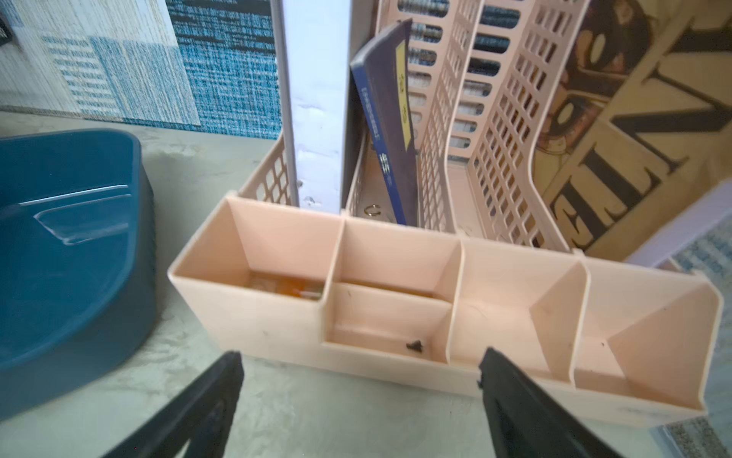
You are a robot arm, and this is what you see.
Query: For the next grasp on the blue box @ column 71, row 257, shift left or shift right?
Result: left
Query: Report the distance the blue box lies ahead of the fingertips along the gripper's heading. Give it in centimetres. Leave out the unit.
Result: 13.8
